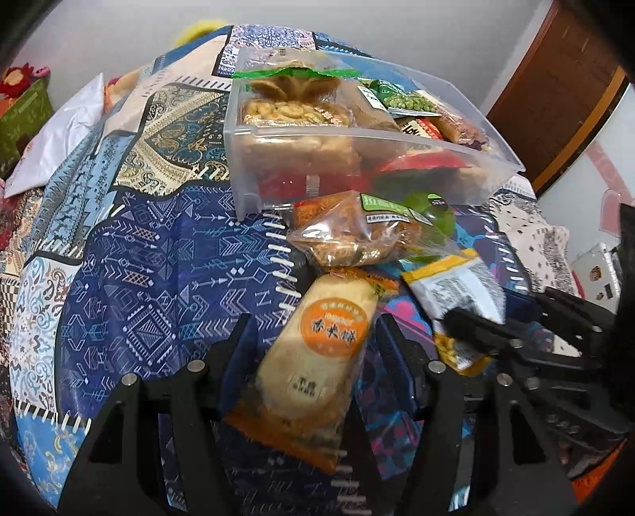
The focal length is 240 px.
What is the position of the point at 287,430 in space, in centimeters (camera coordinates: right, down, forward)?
(-1.3, 7.3, 8.3)

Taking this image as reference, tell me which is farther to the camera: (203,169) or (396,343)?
(203,169)

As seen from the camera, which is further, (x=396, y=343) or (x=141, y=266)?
(x=141, y=266)

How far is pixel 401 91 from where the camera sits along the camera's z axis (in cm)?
19.9

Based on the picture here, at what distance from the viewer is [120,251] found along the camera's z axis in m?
0.12

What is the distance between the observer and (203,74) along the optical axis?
0.759 feet

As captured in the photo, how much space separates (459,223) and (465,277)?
8.1cm

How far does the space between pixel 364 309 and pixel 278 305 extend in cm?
4.8

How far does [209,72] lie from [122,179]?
0.672 feet

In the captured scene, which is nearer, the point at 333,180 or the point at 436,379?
the point at 436,379

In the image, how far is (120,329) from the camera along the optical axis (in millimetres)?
100

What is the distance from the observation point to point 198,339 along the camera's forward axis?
114mm

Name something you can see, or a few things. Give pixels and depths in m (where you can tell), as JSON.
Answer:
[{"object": "patterned patchwork cloth", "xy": [158, 258], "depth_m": 0.139}, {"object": "green round container", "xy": [432, 218]}, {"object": "clear plastic bin", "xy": [357, 167]}, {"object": "wooden door", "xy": [556, 99]}, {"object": "orange-labelled pastry packet", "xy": [313, 357], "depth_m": 0.097}, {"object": "white bag", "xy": [67, 131]}]

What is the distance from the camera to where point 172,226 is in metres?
0.15

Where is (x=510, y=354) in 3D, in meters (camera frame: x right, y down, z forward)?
(0.091, 0.046, 0.081)

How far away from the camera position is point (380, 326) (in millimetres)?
107

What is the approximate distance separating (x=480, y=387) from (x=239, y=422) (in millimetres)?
97

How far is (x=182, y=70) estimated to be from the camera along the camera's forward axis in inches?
9.41
